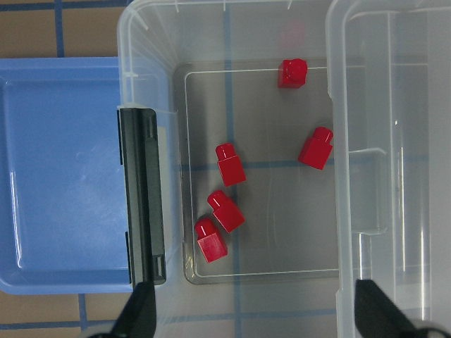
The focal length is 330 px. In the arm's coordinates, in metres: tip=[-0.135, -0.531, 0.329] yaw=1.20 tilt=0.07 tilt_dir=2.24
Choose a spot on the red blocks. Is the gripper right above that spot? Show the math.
Red blocks: pixel (225, 210)
Where the gripper would land: (230, 198)
Gap right in the picture ≈ -0.007 m
Gap up in the picture ≈ -0.015 m
Picture right, in the arm's axes = (cos(yaw), sin(yaw)) = (cos(1.20), sin(1.20)) = (0.362, 0.932)
Picture up, in the arm's axes = (-sin(yaw), cos(yaw)) = (-0.932, 0.362)
Move = gap right × picture right + gap up × picture up = -0.007 × (0.362, 0.932) + (-0.015) × (-0.932, 0.362) = (0.011, -0.012) m
Target = tip + move = (-0.135, -0.531) + (0.011, -0.012) = (-0.124, -0.543) m
Distance to move = √(0.011² + (-0.012)²) = 0.016 m
Lined up (within 0.02 m)? 0.016 < 0.02, so yes
